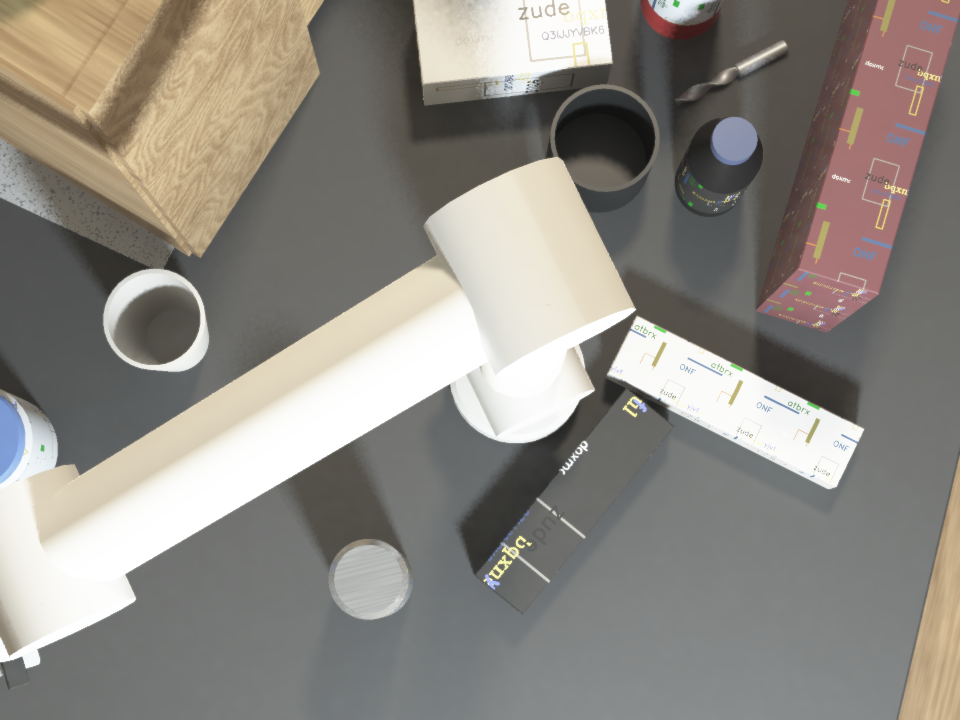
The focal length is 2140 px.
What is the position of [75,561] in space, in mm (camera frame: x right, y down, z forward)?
(-211, 105, 1116)

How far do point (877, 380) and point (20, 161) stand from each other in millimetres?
648

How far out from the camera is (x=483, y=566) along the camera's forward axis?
4.931 ft

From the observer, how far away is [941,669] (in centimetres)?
241.3

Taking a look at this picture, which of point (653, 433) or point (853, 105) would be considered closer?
point (853, 105)

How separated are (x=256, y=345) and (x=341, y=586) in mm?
232

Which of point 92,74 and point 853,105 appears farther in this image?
point 853,105

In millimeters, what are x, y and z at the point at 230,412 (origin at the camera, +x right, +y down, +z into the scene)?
(-125, 26, 1069)

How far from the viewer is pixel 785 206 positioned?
1.57 meters

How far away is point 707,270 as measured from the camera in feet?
5.14

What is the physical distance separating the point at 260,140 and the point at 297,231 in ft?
0.27

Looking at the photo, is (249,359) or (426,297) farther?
(249,359)

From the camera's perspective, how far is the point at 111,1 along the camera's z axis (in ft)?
3.62

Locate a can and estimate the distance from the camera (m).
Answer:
(370, 579), 1.407 m

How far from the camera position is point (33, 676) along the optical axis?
5.023ft

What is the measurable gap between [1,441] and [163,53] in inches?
14.94

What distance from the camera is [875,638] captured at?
153.9 centimetres

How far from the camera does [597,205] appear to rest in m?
1.54

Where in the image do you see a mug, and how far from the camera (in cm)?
(605, 144), 157.3 cm
